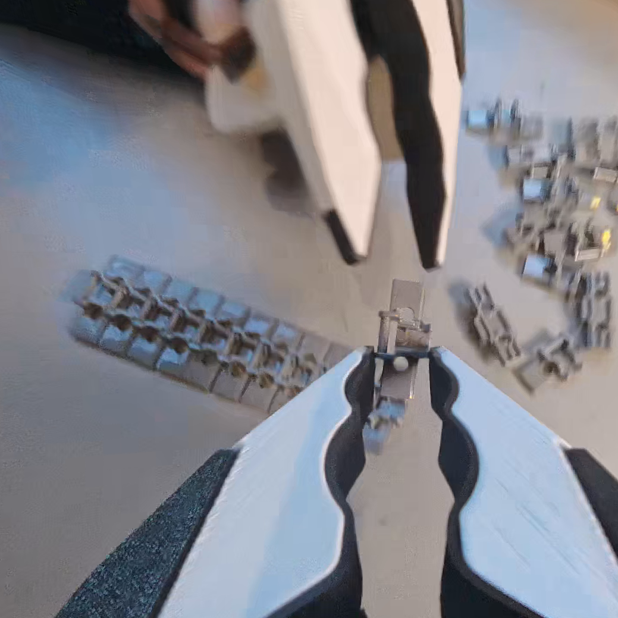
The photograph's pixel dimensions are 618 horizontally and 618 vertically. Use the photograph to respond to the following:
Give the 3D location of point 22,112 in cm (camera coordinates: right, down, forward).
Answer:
(-12.0, -8.0, 26.7)

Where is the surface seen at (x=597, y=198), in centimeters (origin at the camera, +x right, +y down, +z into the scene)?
(14.1, -5.2, 22.2)

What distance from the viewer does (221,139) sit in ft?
0.834

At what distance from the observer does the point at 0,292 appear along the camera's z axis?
8.94 inches

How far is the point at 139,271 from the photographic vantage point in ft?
0.744

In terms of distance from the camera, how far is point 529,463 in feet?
0.262

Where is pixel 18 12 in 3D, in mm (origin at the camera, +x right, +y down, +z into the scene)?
(-123, -126, 281)

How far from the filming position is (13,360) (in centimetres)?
21.3

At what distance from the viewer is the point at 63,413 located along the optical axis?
202mm

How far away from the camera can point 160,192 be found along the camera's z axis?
24.4 cm

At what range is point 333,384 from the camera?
4.48 inches

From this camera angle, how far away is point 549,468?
78 mm
